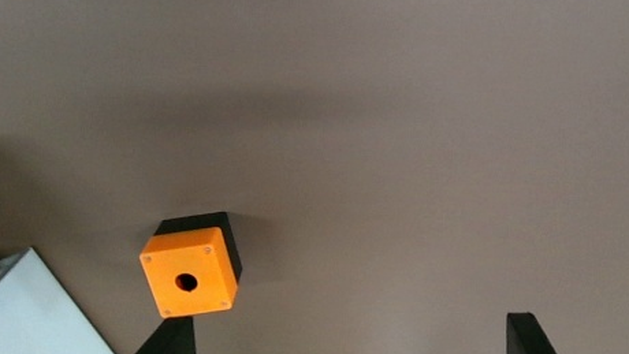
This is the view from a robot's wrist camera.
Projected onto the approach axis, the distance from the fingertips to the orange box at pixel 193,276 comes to 35.7 cm.
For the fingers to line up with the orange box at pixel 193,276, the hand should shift 18.0 cm to the left.
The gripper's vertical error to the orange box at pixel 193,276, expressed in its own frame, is 13.1 cm down.
